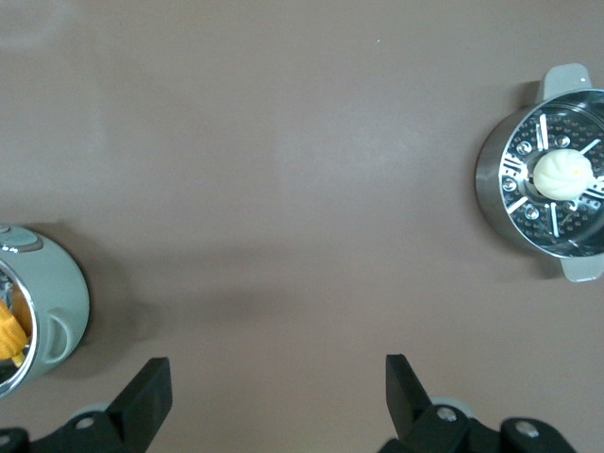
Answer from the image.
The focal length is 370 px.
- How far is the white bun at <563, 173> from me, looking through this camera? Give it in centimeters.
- 53.7 centimeters or so.
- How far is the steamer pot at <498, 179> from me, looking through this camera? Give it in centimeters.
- 50.9 centimeters or so.
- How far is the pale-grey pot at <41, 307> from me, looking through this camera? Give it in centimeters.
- 49.0 centimeters or so.
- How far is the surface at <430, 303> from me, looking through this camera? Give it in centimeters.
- 60.4 centimeters or so.
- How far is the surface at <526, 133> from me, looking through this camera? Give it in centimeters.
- 57.1 centimeters or so.
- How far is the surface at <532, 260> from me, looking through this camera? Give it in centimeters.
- 59.3 centimeters or so.
